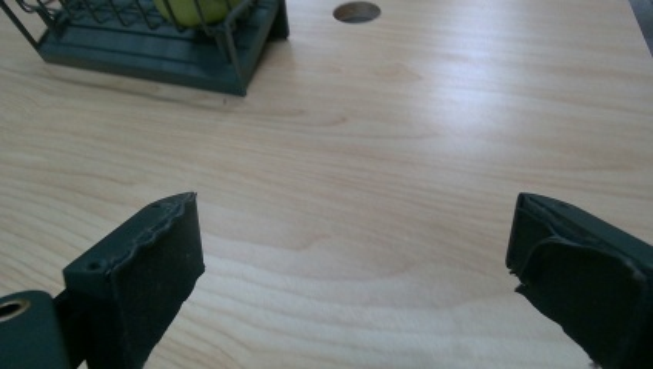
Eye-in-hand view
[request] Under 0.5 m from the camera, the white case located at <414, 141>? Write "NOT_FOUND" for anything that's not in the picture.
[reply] NOT_FOUND
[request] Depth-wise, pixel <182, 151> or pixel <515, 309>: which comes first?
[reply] Pixel <515, 309>
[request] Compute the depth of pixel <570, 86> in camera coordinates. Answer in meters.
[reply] 0.249 m
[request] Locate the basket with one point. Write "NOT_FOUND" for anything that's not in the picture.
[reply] <160, 46>
